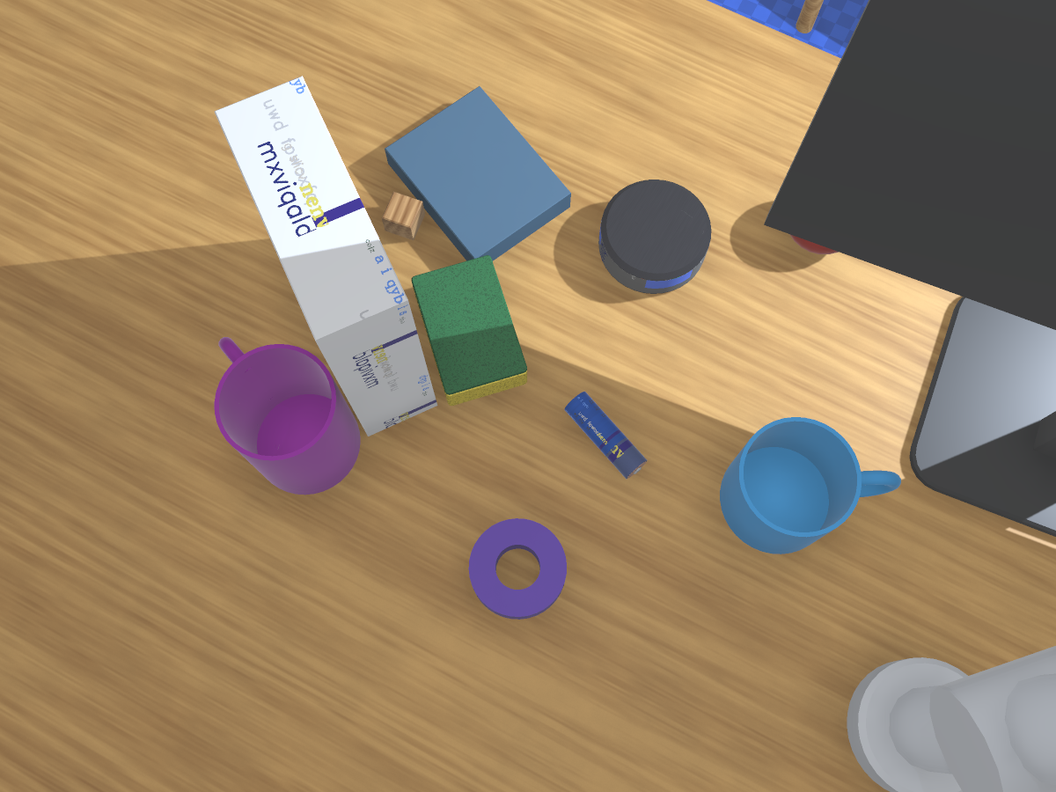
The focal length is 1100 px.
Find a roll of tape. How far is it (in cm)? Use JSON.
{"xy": [505, 542], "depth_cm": 78.3}
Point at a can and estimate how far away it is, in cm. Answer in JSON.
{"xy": [654, 236], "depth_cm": 83.5}
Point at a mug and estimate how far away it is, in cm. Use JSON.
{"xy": [795, 485], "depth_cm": 81.1}
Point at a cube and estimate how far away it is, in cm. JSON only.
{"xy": [403, 216], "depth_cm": 85.1}
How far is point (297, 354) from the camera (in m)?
0.74
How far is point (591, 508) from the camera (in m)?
0.81
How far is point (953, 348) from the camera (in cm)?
83.6
